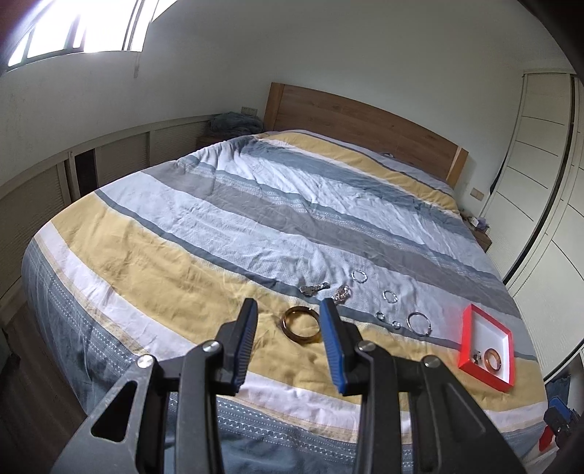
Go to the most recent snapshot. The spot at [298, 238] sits 58.4 centimeters from the camera.
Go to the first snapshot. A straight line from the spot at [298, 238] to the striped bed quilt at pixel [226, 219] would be 19.7 centimeters long.
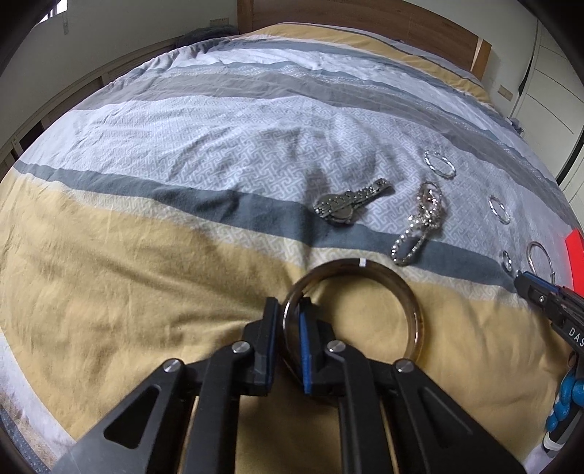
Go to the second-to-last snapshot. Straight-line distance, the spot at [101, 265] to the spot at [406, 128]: 210.1 centimeters.
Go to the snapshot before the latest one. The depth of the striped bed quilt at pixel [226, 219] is 58.3 centimeters.
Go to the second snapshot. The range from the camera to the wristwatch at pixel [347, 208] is 14.2 centimeters.
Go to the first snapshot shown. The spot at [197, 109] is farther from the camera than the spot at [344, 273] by 100.1 centimeters.
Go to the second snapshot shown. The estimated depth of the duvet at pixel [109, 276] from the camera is 10.4 centimeters.
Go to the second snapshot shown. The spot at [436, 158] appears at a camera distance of 19.3 centimeters.
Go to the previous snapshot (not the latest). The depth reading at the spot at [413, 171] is 149.6 centimeters.
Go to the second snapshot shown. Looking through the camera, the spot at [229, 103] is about 22.9 centimeters away.
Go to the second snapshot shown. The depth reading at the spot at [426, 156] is 19.0 centimeters.
